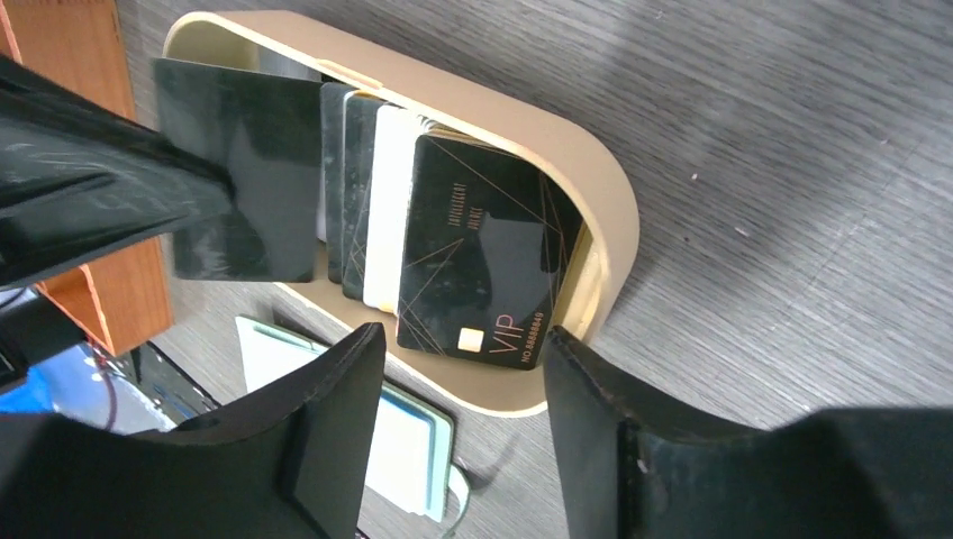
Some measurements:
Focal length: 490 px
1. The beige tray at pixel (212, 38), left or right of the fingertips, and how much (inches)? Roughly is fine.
4 in left
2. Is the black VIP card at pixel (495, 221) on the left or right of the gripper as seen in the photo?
right
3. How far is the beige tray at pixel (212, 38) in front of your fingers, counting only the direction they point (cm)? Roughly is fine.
10 cm
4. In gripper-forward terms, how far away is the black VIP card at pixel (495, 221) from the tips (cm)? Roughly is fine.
3 cm
